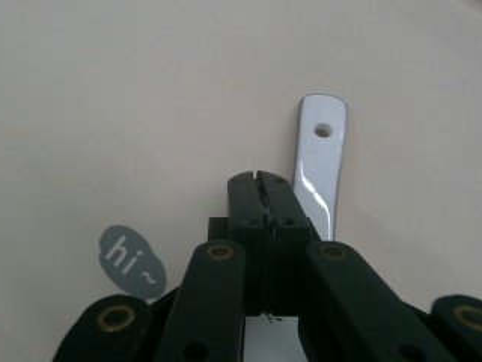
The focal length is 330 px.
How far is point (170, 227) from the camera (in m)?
0.12
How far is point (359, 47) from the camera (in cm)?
13.8
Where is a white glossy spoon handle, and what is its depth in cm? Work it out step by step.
Pixel: (318, 162)
Edges: (296, 164), (341, 168)
Span in pixels = √((341 − 296)² + (168 − 164)²) = 45 px
True span ≈ 1.7 cm
Depth = focal length × true span ÷ span in pixels = 330 × 1.7 ÷ 45 = 12.5 cm
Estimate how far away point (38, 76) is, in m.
0.15
